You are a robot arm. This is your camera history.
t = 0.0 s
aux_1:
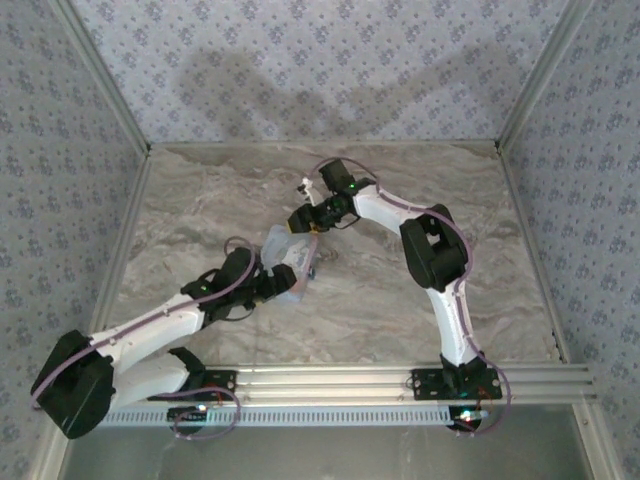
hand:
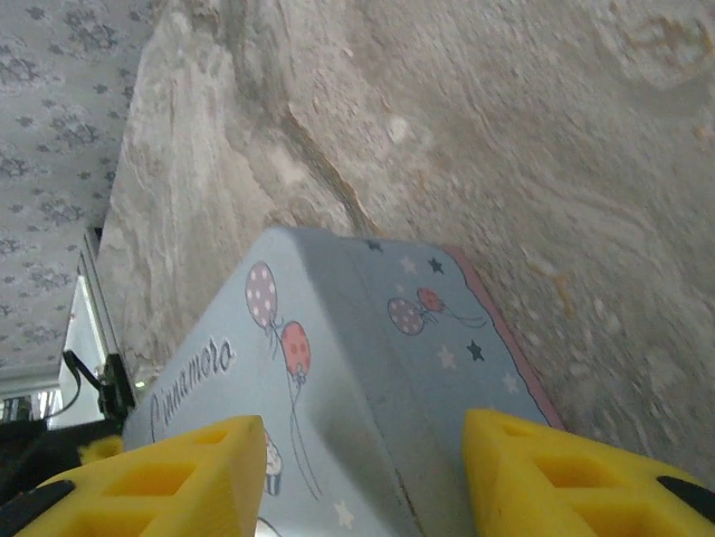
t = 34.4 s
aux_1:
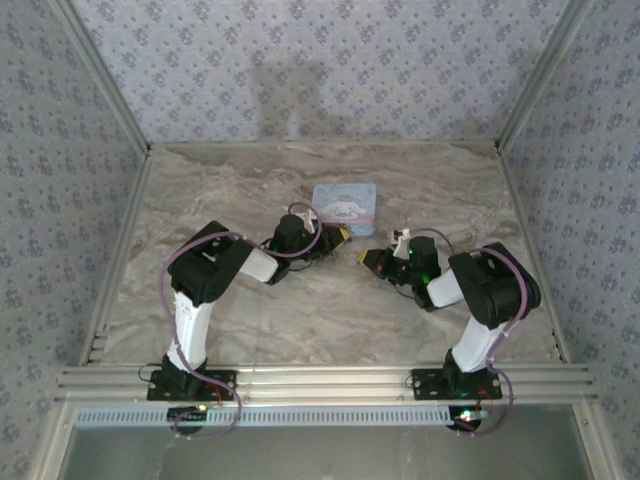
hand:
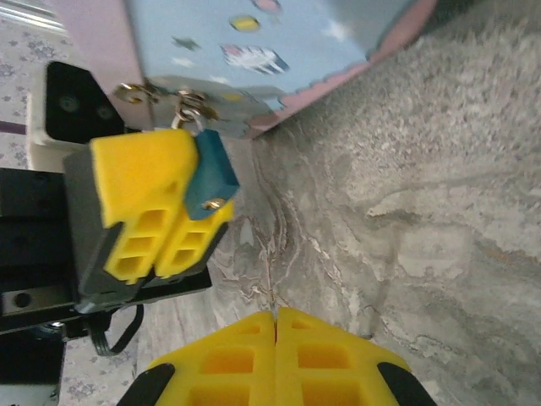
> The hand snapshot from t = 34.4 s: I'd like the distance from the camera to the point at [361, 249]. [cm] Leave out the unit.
12.0
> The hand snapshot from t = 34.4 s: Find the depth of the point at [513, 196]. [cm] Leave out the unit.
7.6
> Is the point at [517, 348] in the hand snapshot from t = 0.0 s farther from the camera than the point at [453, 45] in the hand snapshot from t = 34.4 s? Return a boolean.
true
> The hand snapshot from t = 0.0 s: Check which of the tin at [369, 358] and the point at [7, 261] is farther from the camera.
point at [7, 261]
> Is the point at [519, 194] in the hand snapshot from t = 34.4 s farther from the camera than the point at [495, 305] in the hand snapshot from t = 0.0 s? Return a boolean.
false
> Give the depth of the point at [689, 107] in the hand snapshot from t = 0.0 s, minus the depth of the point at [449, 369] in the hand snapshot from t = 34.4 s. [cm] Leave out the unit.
2.5
